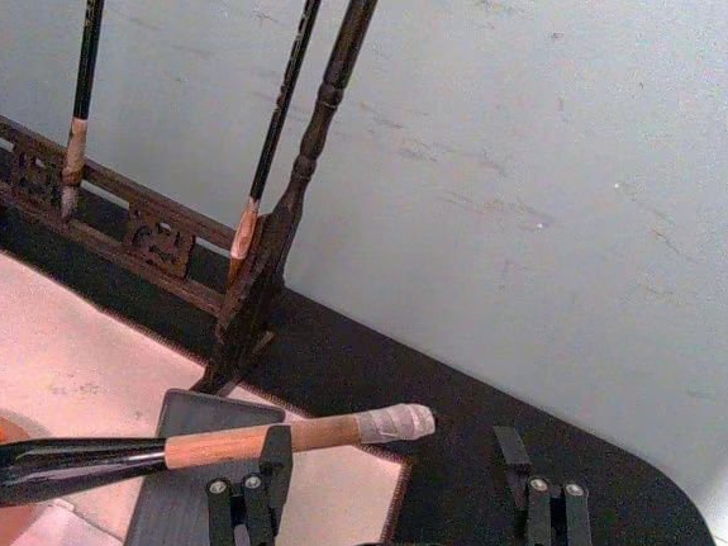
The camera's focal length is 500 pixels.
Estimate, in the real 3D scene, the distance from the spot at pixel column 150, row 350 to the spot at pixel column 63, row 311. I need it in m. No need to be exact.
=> approx 0.07 m
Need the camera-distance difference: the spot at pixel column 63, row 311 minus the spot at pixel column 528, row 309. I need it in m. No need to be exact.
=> Looks like -0.09 m.
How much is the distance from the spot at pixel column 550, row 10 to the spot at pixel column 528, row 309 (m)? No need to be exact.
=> Close to 0.23 m.
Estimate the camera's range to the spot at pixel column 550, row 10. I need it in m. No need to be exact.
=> Somewhere near 0.36 m.
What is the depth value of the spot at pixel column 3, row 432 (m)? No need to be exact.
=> Its depth is about 0.25 m.
